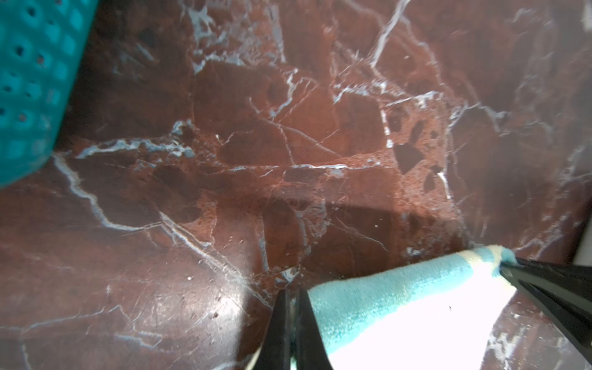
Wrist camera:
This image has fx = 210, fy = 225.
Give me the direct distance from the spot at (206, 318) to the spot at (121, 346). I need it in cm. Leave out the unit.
4.8

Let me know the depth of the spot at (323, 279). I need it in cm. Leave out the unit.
15.9

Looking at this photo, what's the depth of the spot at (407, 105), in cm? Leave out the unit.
16.5

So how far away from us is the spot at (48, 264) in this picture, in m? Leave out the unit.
0.109

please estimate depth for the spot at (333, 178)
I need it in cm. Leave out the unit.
15.3

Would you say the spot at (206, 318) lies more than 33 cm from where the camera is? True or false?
False

